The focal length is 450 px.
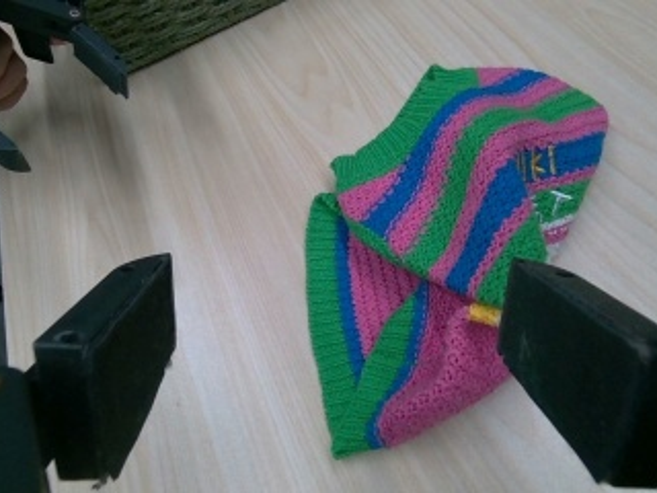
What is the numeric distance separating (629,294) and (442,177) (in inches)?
3.92

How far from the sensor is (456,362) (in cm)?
17.2

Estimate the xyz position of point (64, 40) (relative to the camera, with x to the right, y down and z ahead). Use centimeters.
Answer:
(-15.2, -11.9, 24.3)

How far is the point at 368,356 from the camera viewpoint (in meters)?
0.216

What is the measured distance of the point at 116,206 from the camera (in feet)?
0.955

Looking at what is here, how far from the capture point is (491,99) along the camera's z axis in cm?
22.6

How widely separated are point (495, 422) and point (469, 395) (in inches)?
1.31

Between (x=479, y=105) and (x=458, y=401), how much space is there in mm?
135

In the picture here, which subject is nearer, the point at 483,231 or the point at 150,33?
the point at 483,231

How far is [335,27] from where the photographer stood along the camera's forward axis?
331 mm

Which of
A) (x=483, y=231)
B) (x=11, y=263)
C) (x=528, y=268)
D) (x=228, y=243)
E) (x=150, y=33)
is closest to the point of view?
(x=528, y=268)

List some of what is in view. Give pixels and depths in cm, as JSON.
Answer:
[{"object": "garment", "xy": [458, 237], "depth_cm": 19.4}]

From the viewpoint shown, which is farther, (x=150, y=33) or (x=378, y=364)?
(x=150, y=33)

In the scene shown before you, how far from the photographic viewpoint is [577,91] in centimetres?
25.0

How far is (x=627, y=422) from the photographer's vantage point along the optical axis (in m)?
0.069

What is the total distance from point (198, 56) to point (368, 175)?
7.91 inches

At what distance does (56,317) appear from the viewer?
0.851 feet

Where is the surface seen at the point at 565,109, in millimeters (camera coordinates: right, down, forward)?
(120, -70, 236)
